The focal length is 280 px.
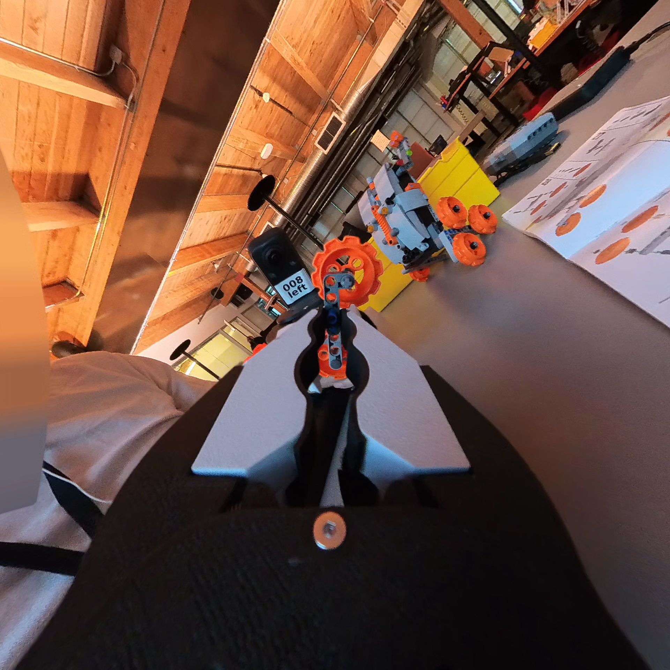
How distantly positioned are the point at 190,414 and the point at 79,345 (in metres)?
5.56

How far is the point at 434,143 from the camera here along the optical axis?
2.04m

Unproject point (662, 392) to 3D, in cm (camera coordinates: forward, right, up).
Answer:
(9.7, 11.3, -2.0)

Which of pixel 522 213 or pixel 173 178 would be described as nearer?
pixel 522 213

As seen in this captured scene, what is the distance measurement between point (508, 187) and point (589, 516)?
45.0 centimetres

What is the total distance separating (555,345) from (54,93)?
376.5 cm

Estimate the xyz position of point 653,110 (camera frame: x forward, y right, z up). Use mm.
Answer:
(219, 248, 175)

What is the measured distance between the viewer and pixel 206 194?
16.364 ft

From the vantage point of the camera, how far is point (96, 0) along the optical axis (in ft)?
6.90

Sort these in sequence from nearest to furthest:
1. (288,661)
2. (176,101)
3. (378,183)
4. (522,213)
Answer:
(288,661) < (522,213) < (378,183) < (176,101)

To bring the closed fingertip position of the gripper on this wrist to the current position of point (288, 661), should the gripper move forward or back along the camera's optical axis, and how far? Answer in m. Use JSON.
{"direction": "back", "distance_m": 0.116}

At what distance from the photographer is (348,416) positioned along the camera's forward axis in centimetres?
32.0

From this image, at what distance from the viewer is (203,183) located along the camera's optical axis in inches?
113.75

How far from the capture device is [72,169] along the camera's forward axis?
2822mm

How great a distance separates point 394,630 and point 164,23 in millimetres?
3630

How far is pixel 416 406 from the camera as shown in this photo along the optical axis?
80mm

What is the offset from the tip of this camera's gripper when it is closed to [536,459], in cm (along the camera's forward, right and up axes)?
(-3.6, 8.5, -6.5)

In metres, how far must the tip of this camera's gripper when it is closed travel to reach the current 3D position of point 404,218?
0.22

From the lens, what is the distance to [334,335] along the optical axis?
148mm

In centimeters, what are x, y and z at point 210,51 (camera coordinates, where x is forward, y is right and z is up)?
(229.7, -101.4, 231.4)

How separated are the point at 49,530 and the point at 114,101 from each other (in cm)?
348.3

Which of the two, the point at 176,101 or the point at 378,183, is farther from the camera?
the point at 176,101

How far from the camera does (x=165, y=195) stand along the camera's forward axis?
2.97 metres

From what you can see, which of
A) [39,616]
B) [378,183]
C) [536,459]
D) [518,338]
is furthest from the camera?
[378,183]

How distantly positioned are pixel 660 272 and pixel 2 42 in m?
3.48

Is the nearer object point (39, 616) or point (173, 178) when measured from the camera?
point (39, 616)

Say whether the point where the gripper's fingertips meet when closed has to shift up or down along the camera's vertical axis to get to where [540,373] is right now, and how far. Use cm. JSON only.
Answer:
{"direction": "down", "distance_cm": 3.3}
